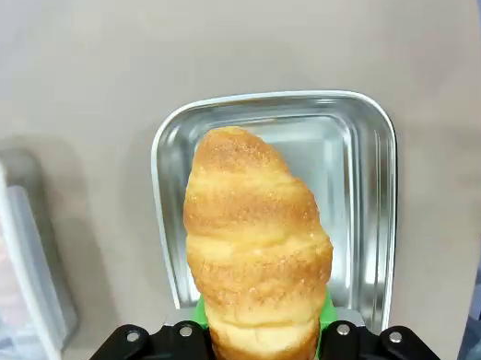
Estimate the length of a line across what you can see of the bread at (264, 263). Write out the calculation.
True size ≈ 4.6 cm
Edges: (191, 270), (331, 258)
Size in pixels = sqrt((331 - 191)^2 + (270 - 258)^2) = 141 px
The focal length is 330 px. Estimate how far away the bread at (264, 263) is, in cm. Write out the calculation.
Depth = focal length * true size / size in pixels = 330 * 4.6 / 141 = 10.8 cm
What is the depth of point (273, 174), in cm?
10.6
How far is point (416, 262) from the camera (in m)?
0.240
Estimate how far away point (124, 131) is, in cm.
21.7
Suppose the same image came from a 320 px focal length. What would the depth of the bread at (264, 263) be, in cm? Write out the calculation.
Depth = focal length * true size / size in pixels = 320 * 4.6 / 141 = 10.4 cm
